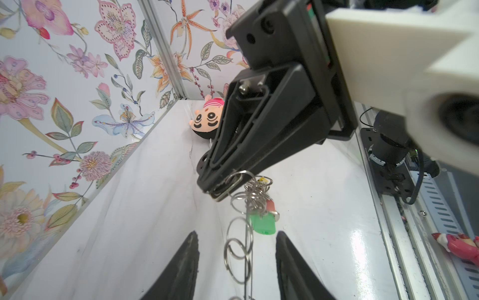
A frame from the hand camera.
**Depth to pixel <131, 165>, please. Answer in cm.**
around 55.2 centimeters

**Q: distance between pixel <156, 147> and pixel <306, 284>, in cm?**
around 61.9 centimeters

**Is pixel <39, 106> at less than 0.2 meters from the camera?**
no

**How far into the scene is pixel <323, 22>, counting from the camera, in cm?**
around 8.6 centimeters

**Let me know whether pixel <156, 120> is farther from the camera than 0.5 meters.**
yes

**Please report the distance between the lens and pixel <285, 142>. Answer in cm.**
around 9.7 centimeters

